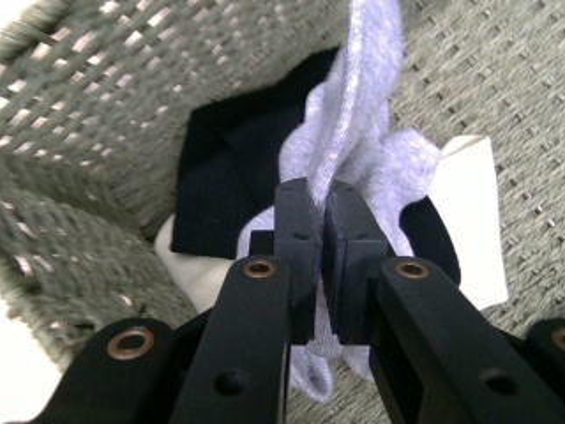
### What's the camera depth reading for the spot at (384, 189)? [cm]
17.3

### the depth at the spot at (92, 98)? [cm]
15.9

### Depth to the spot at (165, 212), please. [cm]
22.6

### I'm wondering how far the spot at (384, 189) is from the spot at (92, 98). [cm]
13.1

### Quick one: the spot at (71, 221) or the spot at (214, 89), which is farther out from the camera?
spot at (214, 89)

